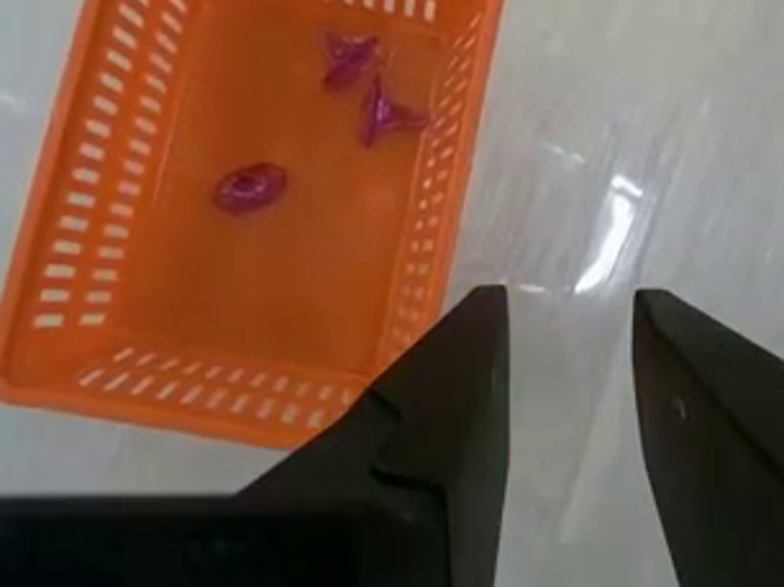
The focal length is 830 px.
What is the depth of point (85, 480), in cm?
26.7
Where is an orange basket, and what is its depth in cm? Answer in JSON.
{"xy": [198, 321], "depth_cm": 27.3}
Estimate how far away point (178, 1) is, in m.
0.272
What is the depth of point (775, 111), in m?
0.308
